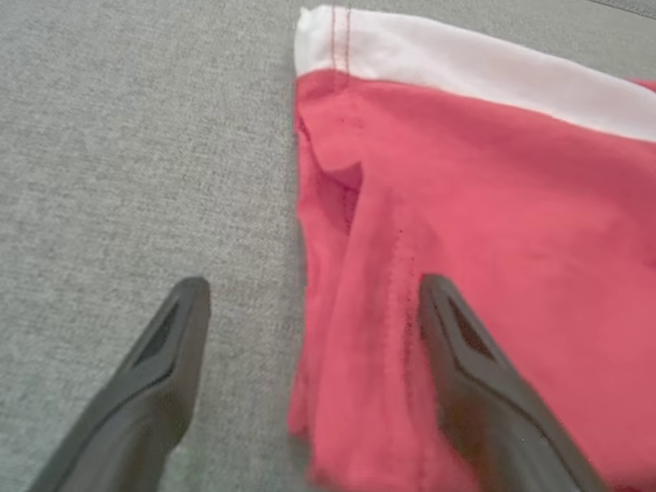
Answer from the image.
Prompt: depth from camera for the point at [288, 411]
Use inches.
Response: 4.1in.

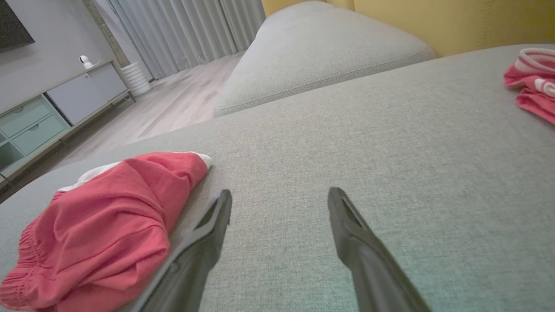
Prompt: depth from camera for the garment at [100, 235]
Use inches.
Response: 6.3in.

